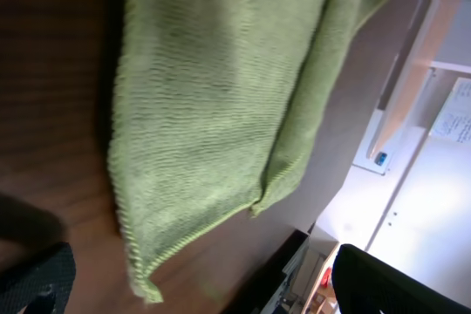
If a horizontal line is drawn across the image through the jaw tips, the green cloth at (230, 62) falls above it.
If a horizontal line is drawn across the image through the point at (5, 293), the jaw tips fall above it.
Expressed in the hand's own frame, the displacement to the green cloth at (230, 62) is 0.6 inches right, 2.1 inches up and 2.7 inches forward.
